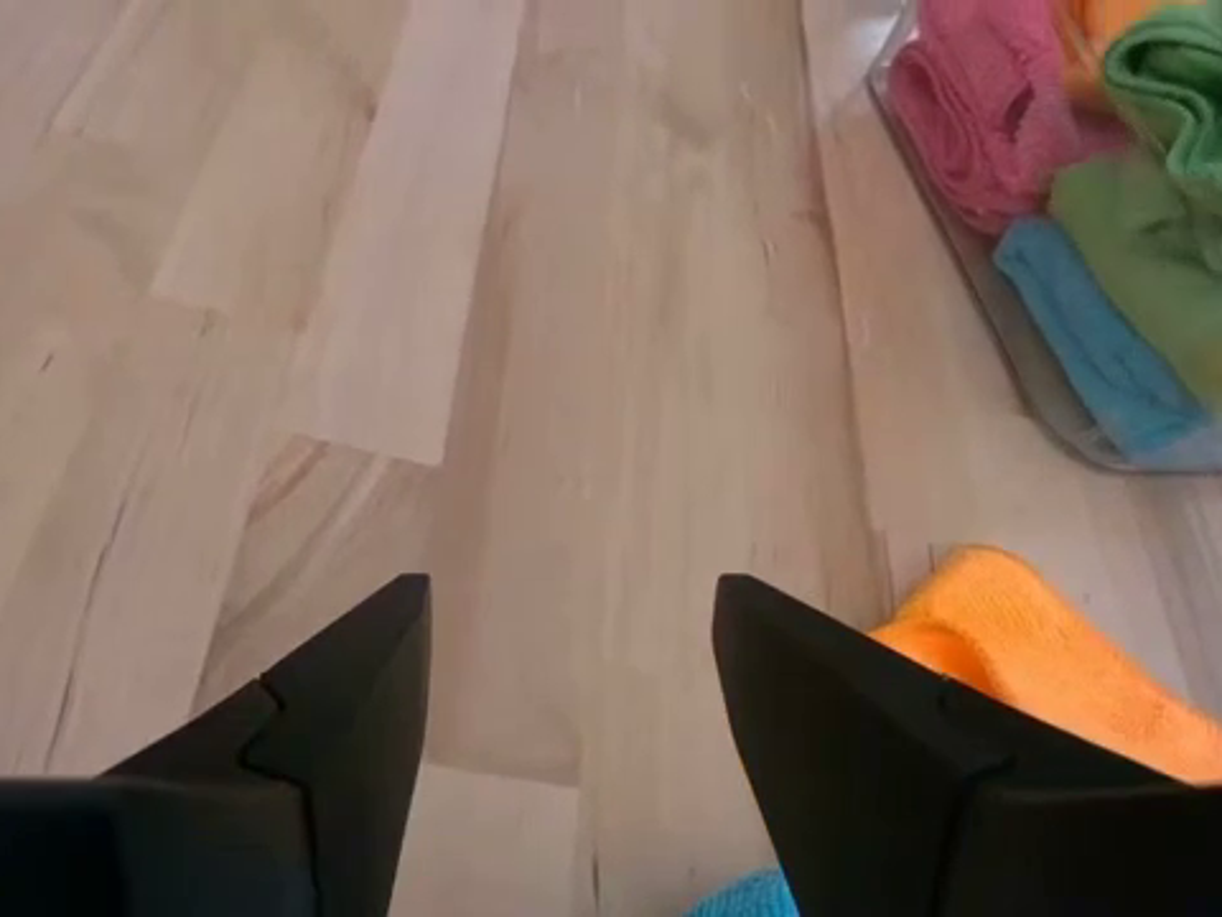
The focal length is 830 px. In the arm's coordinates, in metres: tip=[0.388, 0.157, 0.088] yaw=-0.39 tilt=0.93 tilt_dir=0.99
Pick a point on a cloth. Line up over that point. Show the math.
Cloth: at (976, 77)
Where the gripper would land: (447, 766)
Error right in the picture ~ 0.187 m
Error up in the picture ~ 0.251 m
Picture right, in the arm's axes = (cos(yaw), sin(yaw)) = (cos(-0.39), sin(-0.39)) = (0.925, -0.380)
Picture up, in the arm's axes = (-sin(yaw), cos(yaw)) = (0.380, 0.925)
Move = error right * picture right + error up * picture up = 0.187 * (0.925, -0.380) + 0.251 * (0.380, 0.925) = (0.268, 0.161) m
Goal = tip + move = (0.388, 0.157) + (0.268, 0.161) = (0.656, 0.318) m
Length of the move = sqrt(0.268**2 + 0.161**2) = 0.313 m
Lined up already (within 0.02 m)? 0.313 >= 0.02, so no
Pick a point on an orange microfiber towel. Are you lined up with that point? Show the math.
Orange microfiber towel: at (986, 625)
Where the gripper would land: (447, 766)
Error right in the picture ~ 0.155 m
Error up in the picture ~ 0.043 m
Picture right, in the arm's axes = (cos(yaw), sin(yaw)) = (cos(-0.39), sin(-0.39)) = (0.925, -0.380)
Picture up, in the arm's axes = (-sin(yaw), cos(yaw)) = (0.380, 0.925)
Move = error right * picture right + error up * picture up = 0.155 * (0.925, -0.380) + 0.043 * (0.380, 0.925) = (0.160, -0.019) m
Goal = tip + move = (0.388, 0.157) + (0.160, -0.019) = (0.548, 0.138) m
Length of the move = sqrt(0.160**2 + (-0.019)**2) = 0.161 m
Lined up (within 0.02 m)? 0.161 >= 0.02, so no
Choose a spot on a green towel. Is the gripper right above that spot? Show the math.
Green towel: at (1172, 64)
Where the gripper would land: (447, 766)
Error right in the picture ~ 0.214 m
Error up in the picture ~ 0.210 m
Picture right, in the arm's axes = (cos(yaw), sin(yaw)) = (cos(-0.39), sin(-0.39)) = (0.925, -0.380)
Picture up, in the arm's axes = (-sin(yaw), cos(yaw)) = (0.380, 0.925)
Move = error right * picture right + error up * picture up = 0.214 * (0.925, -0.380) + 0.210 * (0.380, 0.925) = (0.278, 0.113) m
Goal = tip + move = (0.388, 0.157) + (0.278, 0.113) = (0.666, 0.270) m
Length of the move = sqrt(0.278**2 + 0.113**2) = 0.300 m
Lined up (within 0.02 m)? 0.300 >= 0.02, so no
